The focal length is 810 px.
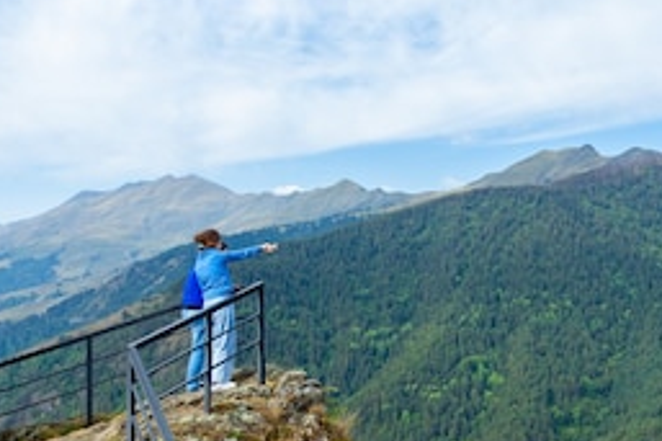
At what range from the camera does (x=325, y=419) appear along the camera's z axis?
11.3 m

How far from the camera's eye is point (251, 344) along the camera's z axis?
11993 mm

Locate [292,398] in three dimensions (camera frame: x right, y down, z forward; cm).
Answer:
(-50, 248, 1123)

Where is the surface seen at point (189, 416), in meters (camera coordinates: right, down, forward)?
(-1.70, 2.43, 10.16)

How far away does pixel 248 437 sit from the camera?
32.3 ft

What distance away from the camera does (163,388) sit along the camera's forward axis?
558 inches

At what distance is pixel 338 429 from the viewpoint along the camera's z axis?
37.3ft

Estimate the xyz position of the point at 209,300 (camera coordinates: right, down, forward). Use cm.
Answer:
(-168, 118, 1196)

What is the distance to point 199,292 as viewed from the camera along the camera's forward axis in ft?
39.6

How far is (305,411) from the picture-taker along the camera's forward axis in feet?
36.8

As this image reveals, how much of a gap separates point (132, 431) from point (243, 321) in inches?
111

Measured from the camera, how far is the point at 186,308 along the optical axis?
39.9ft

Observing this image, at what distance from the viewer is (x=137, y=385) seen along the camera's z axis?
29.5 feet
